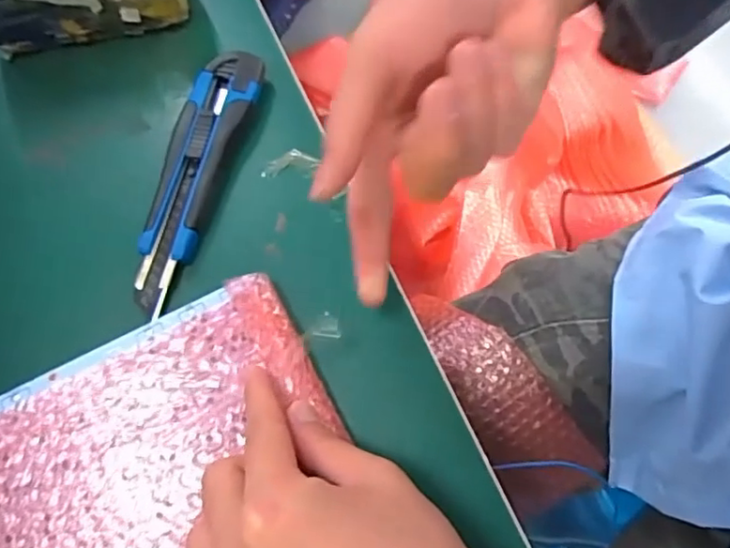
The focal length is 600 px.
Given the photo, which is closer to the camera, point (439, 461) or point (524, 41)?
point (524, 41)

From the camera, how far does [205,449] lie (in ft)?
0.963

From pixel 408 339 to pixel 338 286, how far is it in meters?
0.051

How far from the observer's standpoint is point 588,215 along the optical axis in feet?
3.462

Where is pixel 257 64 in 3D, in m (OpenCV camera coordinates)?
(-0.069, -0.136, 0.388)

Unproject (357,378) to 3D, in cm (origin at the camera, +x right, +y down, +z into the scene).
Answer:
(-0.4, 5.7, 32.9)

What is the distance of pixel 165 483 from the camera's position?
0.942 feet

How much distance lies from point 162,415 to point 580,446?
302 mm

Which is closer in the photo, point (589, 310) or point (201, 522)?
point (201, 522)

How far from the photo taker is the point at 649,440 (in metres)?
0.437

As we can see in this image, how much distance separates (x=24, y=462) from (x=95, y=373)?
0.166 feet

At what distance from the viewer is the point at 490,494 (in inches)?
11.99

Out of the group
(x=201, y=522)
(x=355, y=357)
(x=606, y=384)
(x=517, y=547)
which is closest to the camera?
(x=201, y=522)

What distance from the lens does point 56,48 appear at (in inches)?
16.28

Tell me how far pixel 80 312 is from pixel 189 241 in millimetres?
155

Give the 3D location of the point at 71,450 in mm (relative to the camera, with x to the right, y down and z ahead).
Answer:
(-143, 86, 292)

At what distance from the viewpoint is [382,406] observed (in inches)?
12.77

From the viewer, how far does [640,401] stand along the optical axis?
1.438 ft

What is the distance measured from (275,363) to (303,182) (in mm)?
123

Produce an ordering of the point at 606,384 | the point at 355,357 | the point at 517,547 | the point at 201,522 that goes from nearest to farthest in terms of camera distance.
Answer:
the point at 201,522 → the point at 517,547 → the point at 355,357 → the point at 606,384

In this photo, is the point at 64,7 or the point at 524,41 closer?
the point at 524,41

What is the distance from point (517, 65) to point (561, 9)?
0.030m

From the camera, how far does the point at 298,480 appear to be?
23.2cm
